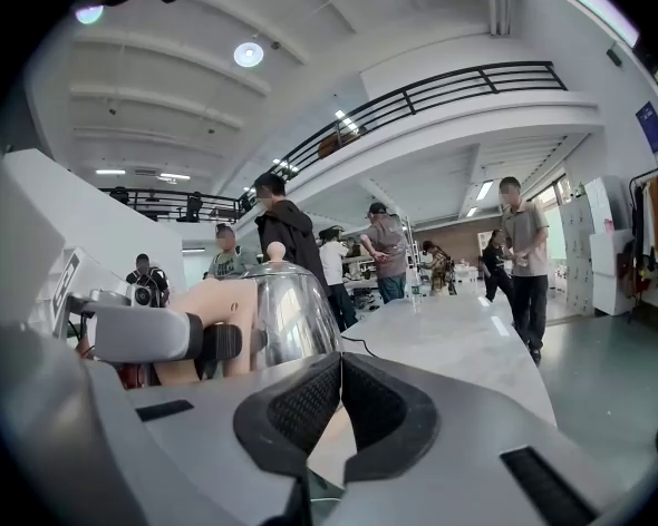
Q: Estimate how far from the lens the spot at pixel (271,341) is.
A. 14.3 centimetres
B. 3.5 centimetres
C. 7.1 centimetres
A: A. 14.3 centimetres
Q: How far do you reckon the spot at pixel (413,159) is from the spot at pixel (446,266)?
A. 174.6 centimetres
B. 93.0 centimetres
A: A. 174.6 centimetres
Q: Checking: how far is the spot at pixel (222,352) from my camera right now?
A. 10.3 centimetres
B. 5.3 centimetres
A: A. 10.3 centimetres
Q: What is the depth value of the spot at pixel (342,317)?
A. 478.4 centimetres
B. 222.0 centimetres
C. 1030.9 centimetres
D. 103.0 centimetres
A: B. 222.0 centimetres
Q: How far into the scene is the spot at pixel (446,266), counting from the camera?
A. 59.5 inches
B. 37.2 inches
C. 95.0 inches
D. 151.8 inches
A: C. 95.0 inches
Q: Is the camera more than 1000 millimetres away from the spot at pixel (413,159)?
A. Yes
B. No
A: A. Yes
